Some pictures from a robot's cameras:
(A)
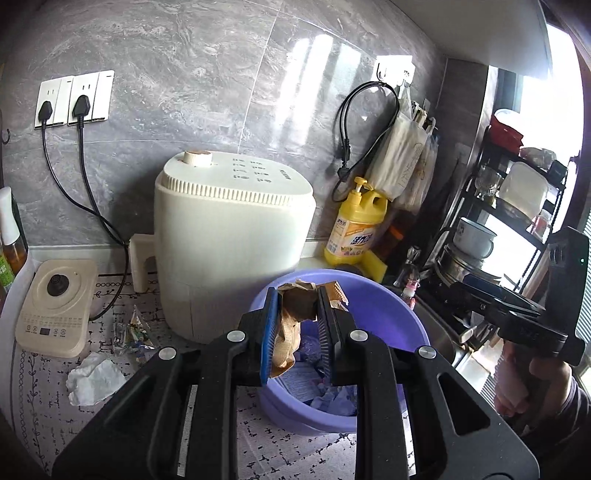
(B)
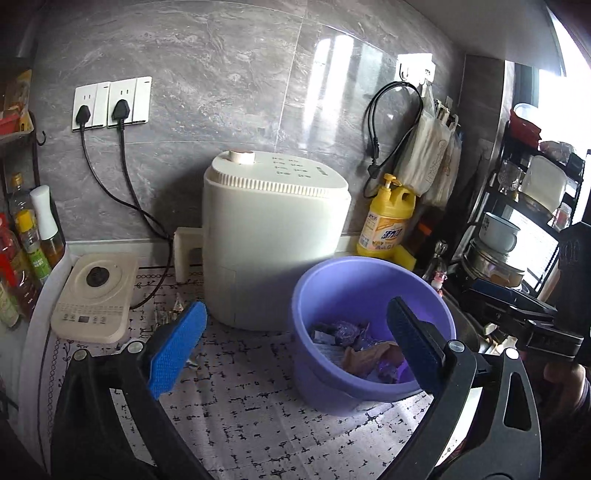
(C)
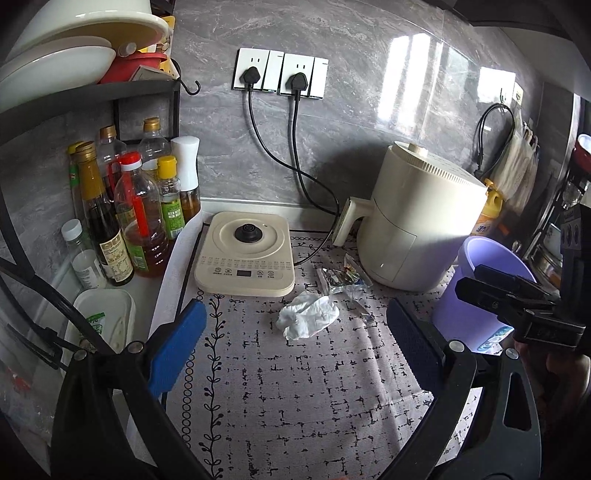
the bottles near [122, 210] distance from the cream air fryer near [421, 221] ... 18 inches
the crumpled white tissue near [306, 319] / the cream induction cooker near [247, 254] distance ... 6 inches
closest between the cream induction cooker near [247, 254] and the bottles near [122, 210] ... the bottles
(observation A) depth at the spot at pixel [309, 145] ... 18 inches
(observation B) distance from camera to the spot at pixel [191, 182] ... 16 inches
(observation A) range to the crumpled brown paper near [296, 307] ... 5 inches
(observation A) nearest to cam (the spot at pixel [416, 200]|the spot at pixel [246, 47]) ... the spot at pixel [246, 47]
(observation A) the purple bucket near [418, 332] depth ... 8 inches
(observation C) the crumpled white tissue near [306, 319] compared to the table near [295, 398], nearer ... the table
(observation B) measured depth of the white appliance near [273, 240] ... 11 inches
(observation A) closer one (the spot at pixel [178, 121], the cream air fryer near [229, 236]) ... the cream air fryer near [229, 236]
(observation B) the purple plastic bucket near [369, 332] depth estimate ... 13 inches
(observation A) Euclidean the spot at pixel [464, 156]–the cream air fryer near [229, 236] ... 27 inches
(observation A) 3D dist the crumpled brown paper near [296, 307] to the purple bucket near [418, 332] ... 7 inches
